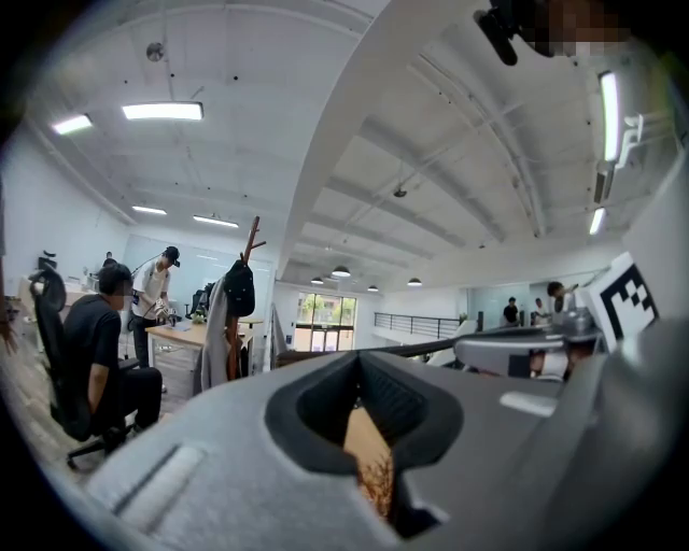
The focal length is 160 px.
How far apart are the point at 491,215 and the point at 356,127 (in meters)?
4.250

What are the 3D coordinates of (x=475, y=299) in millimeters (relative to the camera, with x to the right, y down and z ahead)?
(4778, 985, 5127)

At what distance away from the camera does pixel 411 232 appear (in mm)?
4487

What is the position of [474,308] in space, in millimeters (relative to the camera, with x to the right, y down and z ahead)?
(4704, 1300, 5076)

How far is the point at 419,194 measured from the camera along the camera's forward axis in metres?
2.978

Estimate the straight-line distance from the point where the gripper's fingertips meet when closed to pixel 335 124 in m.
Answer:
0.997

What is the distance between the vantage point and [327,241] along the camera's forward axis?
16.821 ft

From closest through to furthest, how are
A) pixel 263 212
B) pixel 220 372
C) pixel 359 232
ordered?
pixel 220 372 → pixel 263 212 → pixel 359 232

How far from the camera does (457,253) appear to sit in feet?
16.919

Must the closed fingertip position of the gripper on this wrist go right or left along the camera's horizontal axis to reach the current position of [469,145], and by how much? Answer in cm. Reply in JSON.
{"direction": "right", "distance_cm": 172.8}

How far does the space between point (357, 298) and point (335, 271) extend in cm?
248.6

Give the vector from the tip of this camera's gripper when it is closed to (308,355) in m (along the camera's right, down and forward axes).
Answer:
(-0.195, 0.337, 0.598)

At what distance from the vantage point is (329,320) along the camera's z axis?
234.43 inches

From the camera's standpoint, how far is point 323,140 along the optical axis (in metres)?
0.763

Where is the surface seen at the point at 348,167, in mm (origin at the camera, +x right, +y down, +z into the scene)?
(7, -1859, 2531)

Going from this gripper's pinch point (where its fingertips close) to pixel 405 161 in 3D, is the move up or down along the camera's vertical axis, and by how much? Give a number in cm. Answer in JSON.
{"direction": "up", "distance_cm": 169.3}

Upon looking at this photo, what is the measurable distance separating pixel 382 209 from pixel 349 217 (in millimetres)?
1014

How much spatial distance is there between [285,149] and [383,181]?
1.826 meters

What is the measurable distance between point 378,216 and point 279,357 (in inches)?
151.63

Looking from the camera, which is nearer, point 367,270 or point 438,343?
point 438,343

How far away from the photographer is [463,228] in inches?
155.77

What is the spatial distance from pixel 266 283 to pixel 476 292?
7258 millimetres

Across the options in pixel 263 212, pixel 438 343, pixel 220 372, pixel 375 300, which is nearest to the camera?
pixel 220 372

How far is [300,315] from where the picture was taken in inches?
223.76

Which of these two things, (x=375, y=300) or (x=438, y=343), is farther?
(x=375, y=300)

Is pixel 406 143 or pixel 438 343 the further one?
pixel 406 143

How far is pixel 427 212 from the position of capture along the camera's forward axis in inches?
140.02
